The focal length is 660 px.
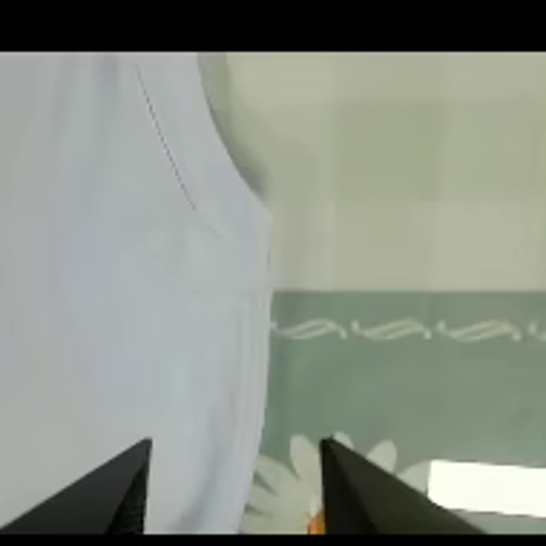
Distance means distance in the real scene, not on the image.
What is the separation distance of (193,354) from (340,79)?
0.443 feet

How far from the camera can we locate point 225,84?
0.27 m

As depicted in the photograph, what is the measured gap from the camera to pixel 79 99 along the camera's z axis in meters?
0.28

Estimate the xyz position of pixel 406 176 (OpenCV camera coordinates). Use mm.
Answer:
(53, -38, 270)

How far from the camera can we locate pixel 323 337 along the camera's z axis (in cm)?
29.4

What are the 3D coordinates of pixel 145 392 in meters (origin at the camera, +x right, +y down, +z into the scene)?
(-0.062, 0.058, 0.315)

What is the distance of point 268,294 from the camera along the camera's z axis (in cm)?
29.1

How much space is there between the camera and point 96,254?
29.6cm

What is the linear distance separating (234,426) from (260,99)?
150 millimetres

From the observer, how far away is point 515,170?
26.5 cm

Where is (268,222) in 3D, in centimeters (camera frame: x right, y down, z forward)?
(-0.2, -2.1, 28.2)

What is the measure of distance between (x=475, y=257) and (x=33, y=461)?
24.4cm

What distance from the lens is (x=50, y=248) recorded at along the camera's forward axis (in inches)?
11.74

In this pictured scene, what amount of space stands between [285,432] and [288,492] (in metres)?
0.03

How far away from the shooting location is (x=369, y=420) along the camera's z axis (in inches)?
11.92

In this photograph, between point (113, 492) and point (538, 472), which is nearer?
point (113, 492)

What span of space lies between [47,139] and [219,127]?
0.08m

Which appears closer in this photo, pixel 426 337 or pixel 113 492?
pixel 113 492

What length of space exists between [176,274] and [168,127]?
0.06 m

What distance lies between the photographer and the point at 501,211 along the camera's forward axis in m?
0.27
